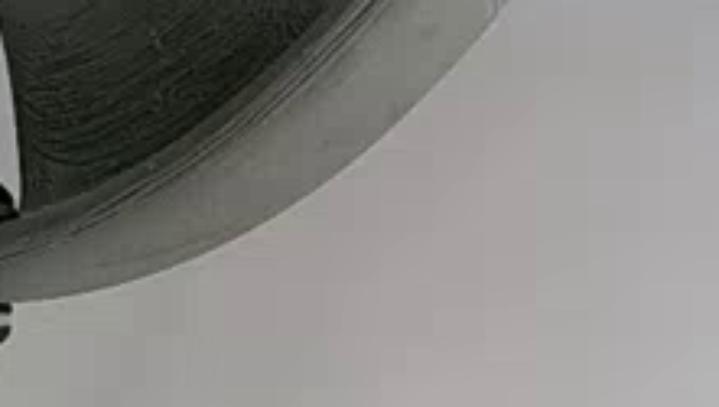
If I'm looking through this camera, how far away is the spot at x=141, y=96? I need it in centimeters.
13.6 cm
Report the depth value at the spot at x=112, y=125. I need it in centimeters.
13.6 cm
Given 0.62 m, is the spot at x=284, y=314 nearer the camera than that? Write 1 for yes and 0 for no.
1
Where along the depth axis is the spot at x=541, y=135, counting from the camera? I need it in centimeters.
39.0 cm
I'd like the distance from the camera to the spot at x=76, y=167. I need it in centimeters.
13.6 cm
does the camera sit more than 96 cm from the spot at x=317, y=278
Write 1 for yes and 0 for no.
0
